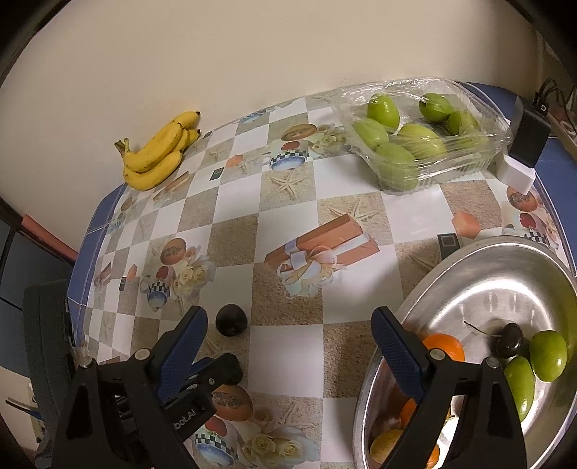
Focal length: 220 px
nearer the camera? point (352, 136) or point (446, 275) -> Point (446, 275)
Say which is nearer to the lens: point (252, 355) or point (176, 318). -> Point (252, 355)
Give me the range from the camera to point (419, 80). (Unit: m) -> 0.19 metres
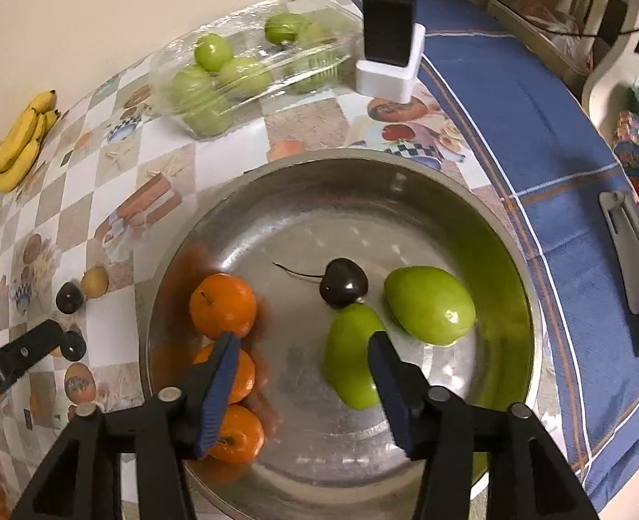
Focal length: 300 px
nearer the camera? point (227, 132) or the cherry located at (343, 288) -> The cherry located at (343, 288)
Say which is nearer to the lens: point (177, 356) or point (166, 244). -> Point (177, 356)
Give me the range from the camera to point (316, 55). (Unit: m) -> 0.20 metres
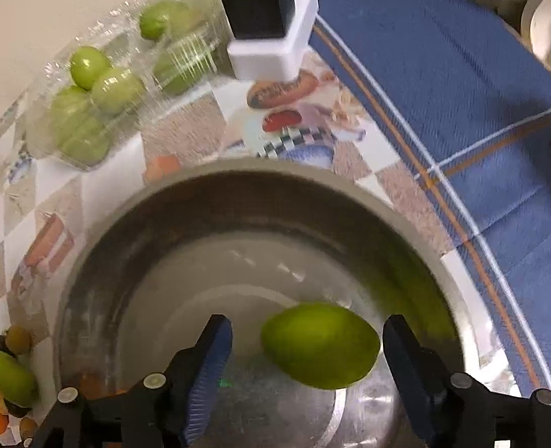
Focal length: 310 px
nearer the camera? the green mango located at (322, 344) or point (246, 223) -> The green mango located at (322, 344)
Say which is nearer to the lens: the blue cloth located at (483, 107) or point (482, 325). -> Point (482, 325)
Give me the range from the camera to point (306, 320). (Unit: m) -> 0.13 metres
